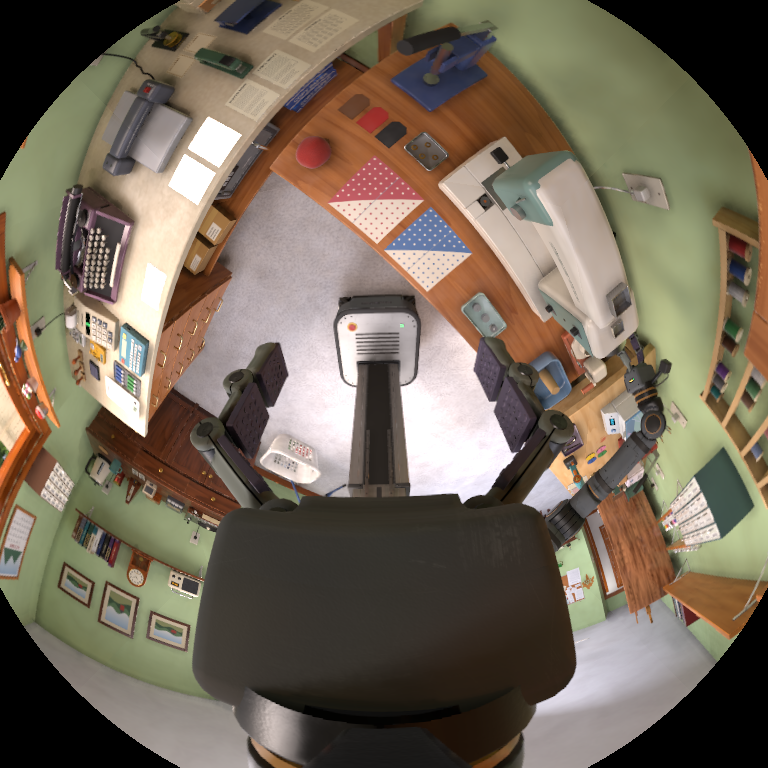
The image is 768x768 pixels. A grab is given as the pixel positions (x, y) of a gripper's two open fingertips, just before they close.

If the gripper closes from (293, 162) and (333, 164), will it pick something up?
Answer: Yes

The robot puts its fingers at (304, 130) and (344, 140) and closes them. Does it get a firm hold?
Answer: No

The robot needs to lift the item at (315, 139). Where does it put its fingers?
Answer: [[301, 169], [329, 137]]

